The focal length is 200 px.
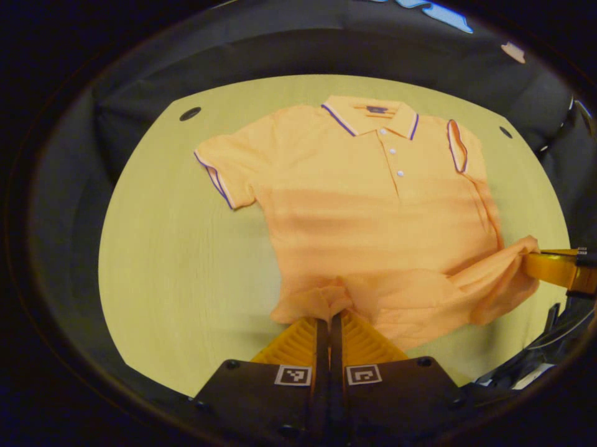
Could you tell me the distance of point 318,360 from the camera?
76mm

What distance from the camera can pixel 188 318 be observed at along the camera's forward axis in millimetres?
200

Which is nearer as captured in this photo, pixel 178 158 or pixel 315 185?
pixel 315 185

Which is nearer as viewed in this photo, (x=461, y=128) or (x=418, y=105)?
(x=461, y=128)

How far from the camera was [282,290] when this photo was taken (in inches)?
8.00

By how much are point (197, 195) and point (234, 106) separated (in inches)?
10.07

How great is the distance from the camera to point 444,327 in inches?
6.22

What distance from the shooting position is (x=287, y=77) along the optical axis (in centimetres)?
38.9

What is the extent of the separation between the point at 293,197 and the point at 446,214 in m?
0.206

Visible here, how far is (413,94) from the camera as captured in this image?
0.344 meters

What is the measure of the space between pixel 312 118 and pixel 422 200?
0.771ft

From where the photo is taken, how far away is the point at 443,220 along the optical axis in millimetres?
211

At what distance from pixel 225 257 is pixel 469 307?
30.7cm

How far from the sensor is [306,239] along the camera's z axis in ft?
0.721

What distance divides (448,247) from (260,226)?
237mm

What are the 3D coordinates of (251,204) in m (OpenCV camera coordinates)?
(-0.060, -0.027, 0.247)

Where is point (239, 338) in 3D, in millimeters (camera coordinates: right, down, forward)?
(-75, 148, 188)

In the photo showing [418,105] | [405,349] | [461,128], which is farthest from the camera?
[418,105]

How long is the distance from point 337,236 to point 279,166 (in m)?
0.133

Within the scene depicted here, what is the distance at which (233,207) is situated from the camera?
24.0 centimetres

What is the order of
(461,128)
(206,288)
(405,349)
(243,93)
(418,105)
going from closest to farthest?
(405,349)
(206,288)
(461,128)
(418,105)
(243,93)

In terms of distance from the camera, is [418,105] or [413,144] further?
[418,105]

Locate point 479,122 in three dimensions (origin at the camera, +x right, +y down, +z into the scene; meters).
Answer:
(0.485, -0.334, 0.304)
